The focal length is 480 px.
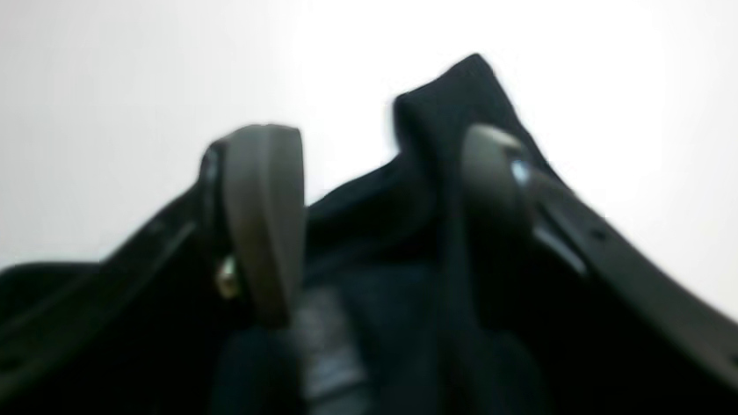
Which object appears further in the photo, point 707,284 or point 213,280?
point 707,284

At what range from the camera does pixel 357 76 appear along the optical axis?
0.239 meters

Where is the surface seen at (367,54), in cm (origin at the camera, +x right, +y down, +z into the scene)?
(-0.1, -7.8, 24.4)

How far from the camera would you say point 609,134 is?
22.0 centimetres

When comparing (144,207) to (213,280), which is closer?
(213,280)

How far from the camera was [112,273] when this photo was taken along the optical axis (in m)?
0.074

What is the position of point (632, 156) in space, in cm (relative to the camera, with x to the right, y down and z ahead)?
(12.0, -2.4, 21.6)

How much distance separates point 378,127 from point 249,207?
15.1 centimetres

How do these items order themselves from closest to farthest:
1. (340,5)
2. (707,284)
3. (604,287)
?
(604,287), (707,284), (340,5)

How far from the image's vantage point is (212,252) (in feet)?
0.279

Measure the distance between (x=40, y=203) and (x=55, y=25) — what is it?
0.104 meters

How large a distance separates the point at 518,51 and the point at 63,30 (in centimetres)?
24.1

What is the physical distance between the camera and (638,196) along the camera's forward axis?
0.686 ft

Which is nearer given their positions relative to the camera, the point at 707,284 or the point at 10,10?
the point at 707,284

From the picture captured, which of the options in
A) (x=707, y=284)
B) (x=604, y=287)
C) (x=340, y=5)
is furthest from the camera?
(x=340, y=5)

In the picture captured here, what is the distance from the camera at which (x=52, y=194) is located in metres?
0.226

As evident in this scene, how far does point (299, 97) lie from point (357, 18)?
0.056m

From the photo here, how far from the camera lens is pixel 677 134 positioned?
21.8 cm

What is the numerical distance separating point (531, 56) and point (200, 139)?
0.167 meters

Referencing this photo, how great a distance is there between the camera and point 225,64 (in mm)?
247

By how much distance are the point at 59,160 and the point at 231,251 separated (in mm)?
194

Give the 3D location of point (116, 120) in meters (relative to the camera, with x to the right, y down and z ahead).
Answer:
(-0.124, -0.043, 0.239)

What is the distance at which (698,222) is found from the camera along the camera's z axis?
7.99 inches
